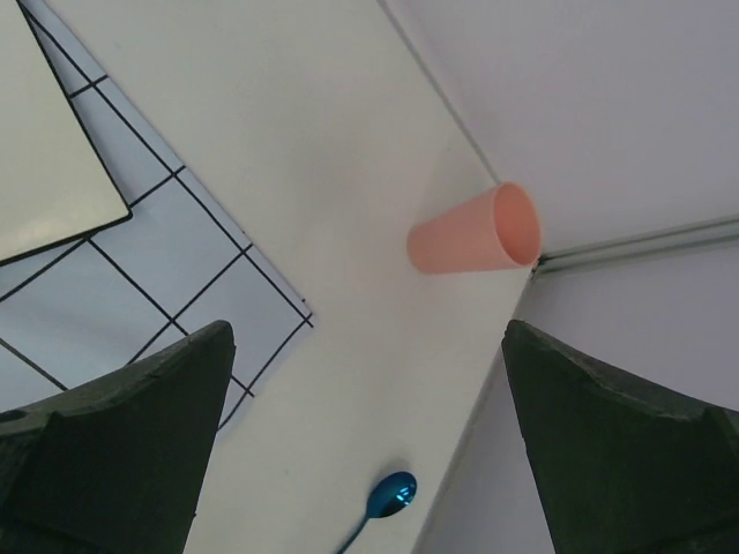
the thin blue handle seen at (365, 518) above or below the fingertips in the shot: below
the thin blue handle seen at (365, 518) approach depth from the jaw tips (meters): 0.008
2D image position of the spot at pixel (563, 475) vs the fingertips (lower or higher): lower
